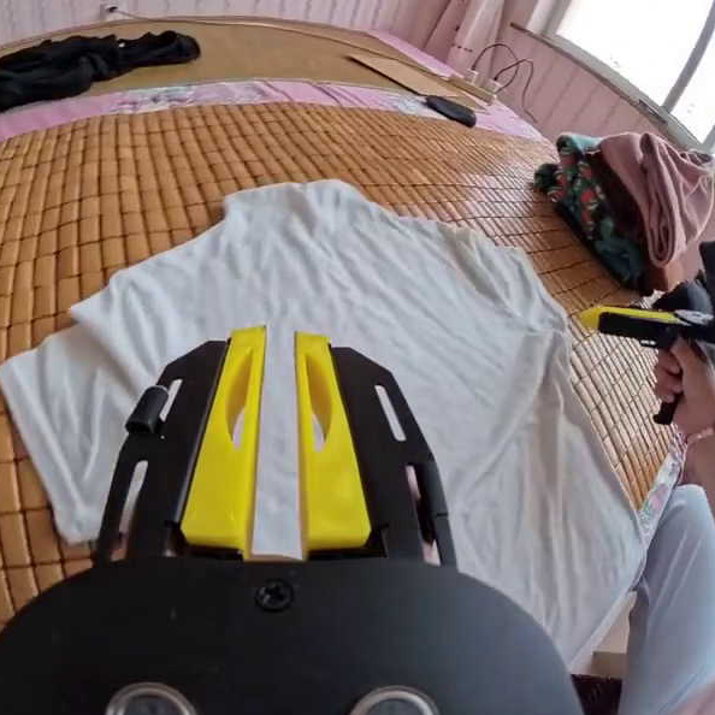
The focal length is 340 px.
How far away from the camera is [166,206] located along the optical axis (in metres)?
0.35

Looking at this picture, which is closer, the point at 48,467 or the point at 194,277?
the point at 48,467

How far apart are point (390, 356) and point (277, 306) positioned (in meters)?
0.13

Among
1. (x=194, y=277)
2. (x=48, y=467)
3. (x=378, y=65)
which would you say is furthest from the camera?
(x=378, y=65)

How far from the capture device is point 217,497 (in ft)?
0.21

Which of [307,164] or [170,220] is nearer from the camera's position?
[170,220]

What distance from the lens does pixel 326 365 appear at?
10.5 centimetres

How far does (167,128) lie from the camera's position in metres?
0.42

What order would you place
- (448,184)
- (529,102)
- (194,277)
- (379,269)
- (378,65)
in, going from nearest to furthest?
1. (194,277)
2. (379,269)
3. (448,184)
4. (378,65)
5. (529,102)

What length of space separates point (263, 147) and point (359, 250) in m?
0.26

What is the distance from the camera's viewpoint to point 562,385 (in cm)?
42.0

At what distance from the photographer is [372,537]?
68 mm

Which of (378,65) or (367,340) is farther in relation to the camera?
(378,65)

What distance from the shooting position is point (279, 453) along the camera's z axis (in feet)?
0.89

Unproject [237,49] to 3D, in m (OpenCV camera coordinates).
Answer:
(-0.313, -0.926, 0.713)

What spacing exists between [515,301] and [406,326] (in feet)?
0.65

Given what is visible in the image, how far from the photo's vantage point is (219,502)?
6.5 cm

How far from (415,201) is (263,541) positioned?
1.683 feet

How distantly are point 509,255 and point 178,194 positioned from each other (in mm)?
507

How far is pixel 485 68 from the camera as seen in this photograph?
148.5 cm

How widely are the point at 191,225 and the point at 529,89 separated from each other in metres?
2.04

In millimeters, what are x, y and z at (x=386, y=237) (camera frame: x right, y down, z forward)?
(43, -157, 436)

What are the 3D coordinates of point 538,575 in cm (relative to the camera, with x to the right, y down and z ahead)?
(20.2, 23.0, 30.2)
